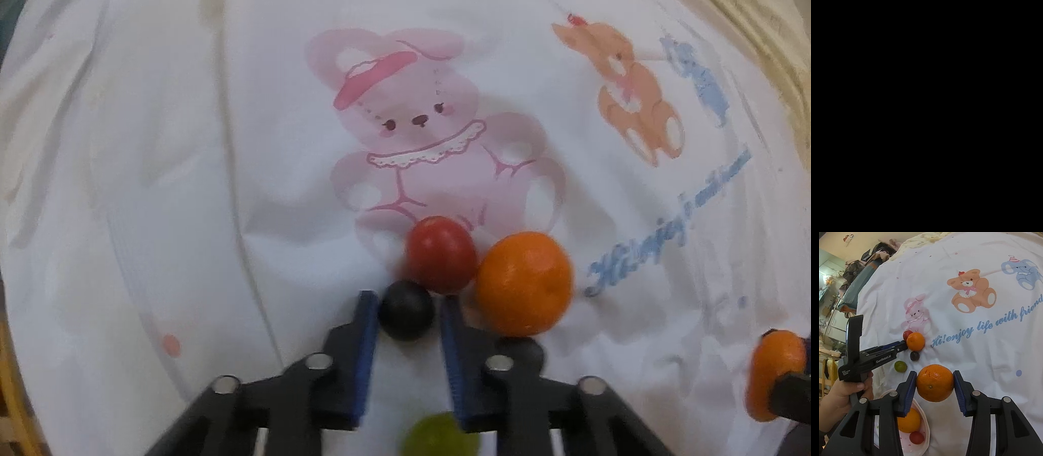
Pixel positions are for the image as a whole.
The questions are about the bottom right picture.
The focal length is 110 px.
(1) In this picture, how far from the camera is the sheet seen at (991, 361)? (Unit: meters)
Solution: 0.156 meters
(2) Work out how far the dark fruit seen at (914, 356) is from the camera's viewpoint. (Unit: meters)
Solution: 0.247 meters
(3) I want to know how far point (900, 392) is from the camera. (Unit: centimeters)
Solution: 8.0 centimeters
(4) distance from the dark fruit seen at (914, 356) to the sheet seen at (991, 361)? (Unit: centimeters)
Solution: 16.6 centimeters
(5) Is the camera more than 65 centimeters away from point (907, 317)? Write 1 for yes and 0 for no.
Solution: 0
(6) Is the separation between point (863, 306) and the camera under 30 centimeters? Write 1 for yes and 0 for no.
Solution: 0
